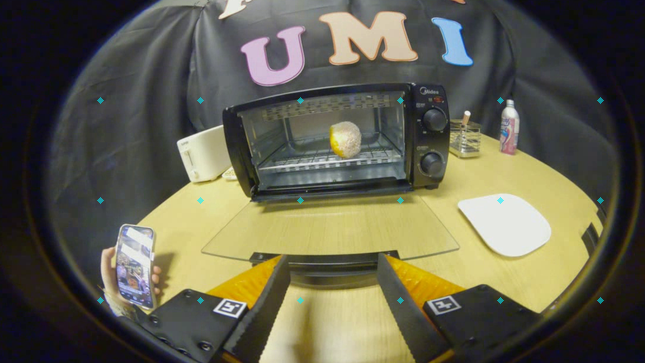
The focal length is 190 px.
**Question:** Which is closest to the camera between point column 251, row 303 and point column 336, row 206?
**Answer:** point column 251, row 303

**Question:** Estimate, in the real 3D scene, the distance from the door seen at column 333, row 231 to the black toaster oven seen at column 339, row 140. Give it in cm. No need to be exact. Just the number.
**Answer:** 15

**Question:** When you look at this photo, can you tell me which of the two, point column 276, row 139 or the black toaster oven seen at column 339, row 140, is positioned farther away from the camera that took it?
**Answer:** point column 276, row 139

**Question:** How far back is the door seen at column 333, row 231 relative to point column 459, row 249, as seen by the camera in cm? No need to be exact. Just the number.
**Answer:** 8

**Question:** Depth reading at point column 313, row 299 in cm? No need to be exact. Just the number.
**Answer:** 15

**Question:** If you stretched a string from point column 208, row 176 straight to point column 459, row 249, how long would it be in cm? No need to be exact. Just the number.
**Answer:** 62

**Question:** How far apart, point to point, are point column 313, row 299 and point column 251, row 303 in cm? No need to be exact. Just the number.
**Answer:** 10

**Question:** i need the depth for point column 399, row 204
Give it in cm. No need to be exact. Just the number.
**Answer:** 29

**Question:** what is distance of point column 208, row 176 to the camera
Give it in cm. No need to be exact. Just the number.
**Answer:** 51

